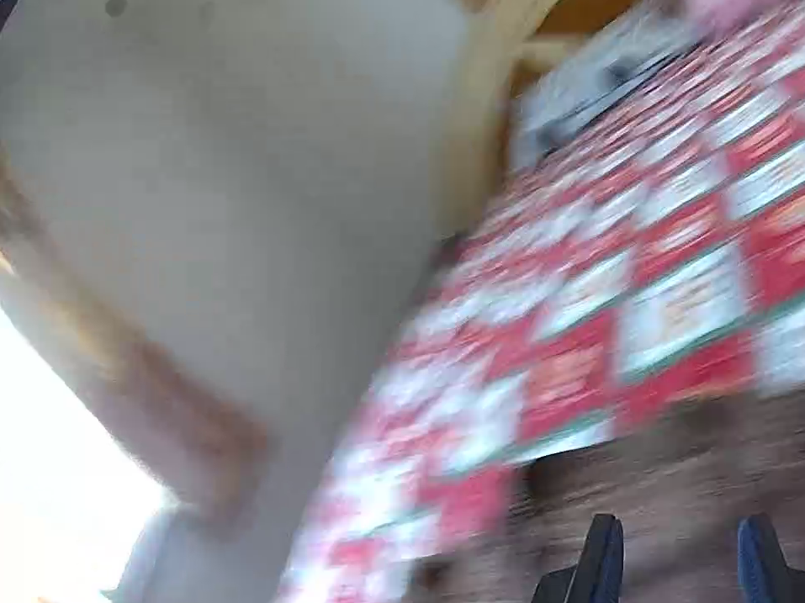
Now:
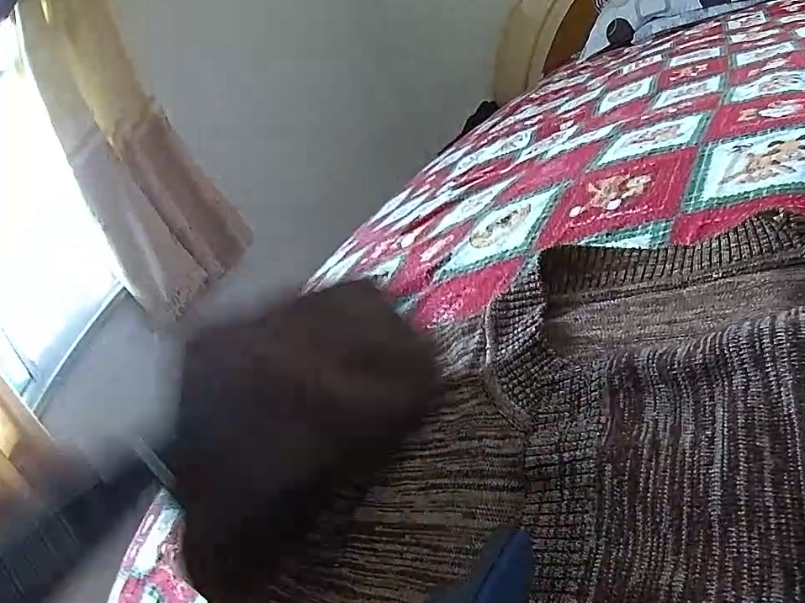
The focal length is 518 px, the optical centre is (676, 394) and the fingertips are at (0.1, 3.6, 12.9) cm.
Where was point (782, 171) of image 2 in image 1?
[698, 319]
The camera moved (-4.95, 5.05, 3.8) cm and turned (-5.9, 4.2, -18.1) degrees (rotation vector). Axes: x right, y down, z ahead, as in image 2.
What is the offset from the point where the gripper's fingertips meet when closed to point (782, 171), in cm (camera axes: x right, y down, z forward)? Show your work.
In image 1: (698, 319)
Lens distortion: too large to triangulate
Estimated depth ≈ 26.1 cm
Right of the camera ≈ 5.8 cm
Down from the camera ≈ -12.2 cm
Offset = (right, down, depth) - fingertips = (5.8, -12.2, 26.1) - (0.1, 3.6, 12.9) = (5.7, -15.8, 13.2) cm
If I closed now, would that point be between the fingertips? no
